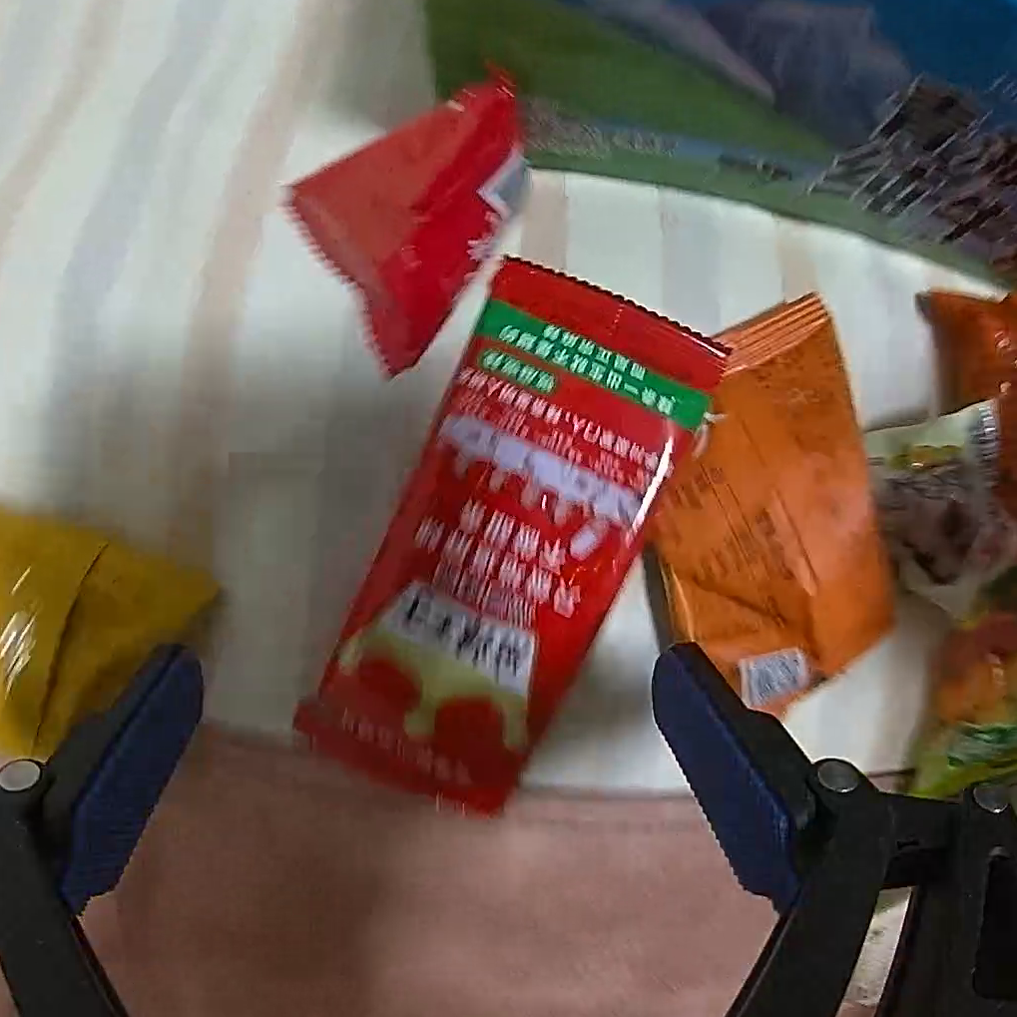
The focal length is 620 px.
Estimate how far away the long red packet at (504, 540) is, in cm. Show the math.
True span: about 4.7 cm
Edge pixels: (402, 495), (618, 592)
Span in the image = sqrt((618 - 402)^2 + (592 - 495)^2) = 237 px
Depth = focal length * true span / span in the image = 620 * 4.7 / 237 = 12.3 cm
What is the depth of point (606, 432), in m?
0.116
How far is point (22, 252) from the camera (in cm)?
13.8
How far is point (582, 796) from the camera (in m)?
0.131
